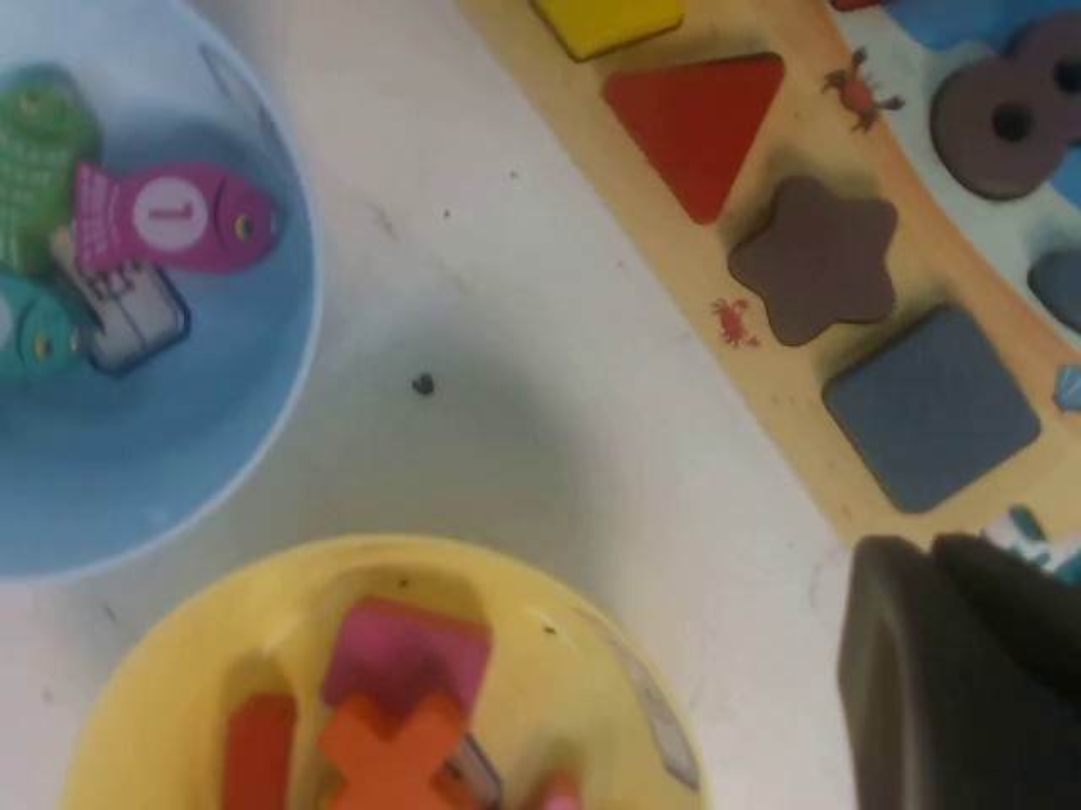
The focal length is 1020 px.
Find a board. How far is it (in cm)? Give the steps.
Position in the image: (804, 139)
Opposite edges: (691, 319), (909, 163)
Apparent span = √((909 - 691)² + (319 - 163)²) = 268 px
Real span ≈ 5.8 cm
Distance from the camera = focal length × real span / apparent span = 1020 × 5.8 / 268 = 22.1 cm
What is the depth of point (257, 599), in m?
0.217
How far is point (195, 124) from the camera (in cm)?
23.6
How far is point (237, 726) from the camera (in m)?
0.232
